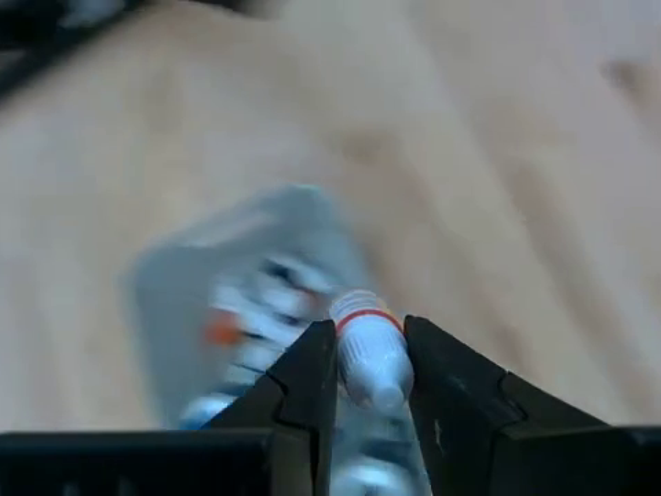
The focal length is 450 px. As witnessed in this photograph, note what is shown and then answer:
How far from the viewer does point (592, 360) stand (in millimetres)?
266

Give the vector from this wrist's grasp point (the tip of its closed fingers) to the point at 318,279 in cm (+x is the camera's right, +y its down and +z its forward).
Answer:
(-1.7, 0.1, 19.3)

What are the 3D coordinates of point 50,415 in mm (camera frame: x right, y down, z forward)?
(-230, 137, 358)

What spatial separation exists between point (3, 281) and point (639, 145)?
0.507 m

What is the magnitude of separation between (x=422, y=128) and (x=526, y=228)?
9.8cm

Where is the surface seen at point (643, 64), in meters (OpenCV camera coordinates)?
(0.199, -0.117, 0.284)

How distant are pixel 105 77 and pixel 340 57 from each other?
0.218 m

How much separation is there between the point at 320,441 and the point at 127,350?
32.9 centimetres

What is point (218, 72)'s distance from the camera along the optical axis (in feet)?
1.202

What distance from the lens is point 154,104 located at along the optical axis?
37.8 centimetres

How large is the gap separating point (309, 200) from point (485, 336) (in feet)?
0.498

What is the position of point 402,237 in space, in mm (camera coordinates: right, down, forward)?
(49, -7, 307)

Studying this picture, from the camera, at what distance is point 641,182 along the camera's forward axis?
274 millimetres

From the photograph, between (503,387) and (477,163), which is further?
(477,163)

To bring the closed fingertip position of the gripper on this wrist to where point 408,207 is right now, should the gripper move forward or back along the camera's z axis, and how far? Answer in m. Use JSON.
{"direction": "forward", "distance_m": 0.200}

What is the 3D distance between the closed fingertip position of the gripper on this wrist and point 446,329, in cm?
19.6

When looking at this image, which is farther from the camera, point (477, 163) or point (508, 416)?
point (477, 163)

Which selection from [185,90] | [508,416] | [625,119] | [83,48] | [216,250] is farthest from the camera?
[83,48]

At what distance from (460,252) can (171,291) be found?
0.658 ft

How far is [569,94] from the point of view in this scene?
0.293m

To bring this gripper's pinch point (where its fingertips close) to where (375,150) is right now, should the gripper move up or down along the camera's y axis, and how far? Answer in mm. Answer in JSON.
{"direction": "up", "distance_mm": 90}

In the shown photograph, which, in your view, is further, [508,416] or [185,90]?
[185,90]

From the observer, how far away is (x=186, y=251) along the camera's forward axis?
12.26 inches

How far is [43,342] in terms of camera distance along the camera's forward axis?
371 millimetres

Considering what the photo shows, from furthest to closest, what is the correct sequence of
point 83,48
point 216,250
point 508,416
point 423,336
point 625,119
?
point 83,48 → point 216,250 → point 625,119 → point 423,336 → point 508,416

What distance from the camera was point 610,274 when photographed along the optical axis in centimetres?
27.1

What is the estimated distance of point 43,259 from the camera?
384mm
